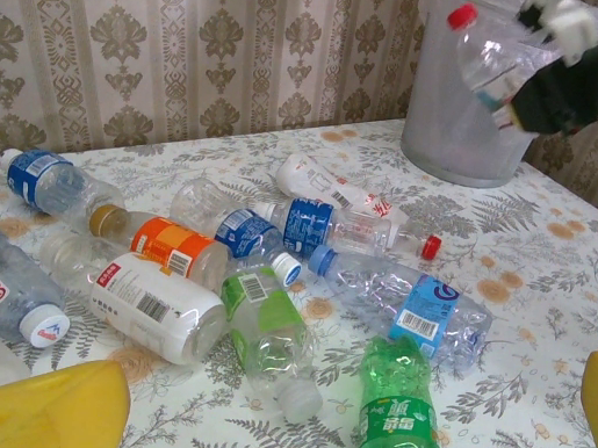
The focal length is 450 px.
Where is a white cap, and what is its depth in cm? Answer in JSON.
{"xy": [45, 323], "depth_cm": 36.6}
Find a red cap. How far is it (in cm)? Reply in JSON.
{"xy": [467, 17], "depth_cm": 50.9}
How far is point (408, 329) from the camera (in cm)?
43.1
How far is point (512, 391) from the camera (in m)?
0.439
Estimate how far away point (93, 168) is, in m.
0.609
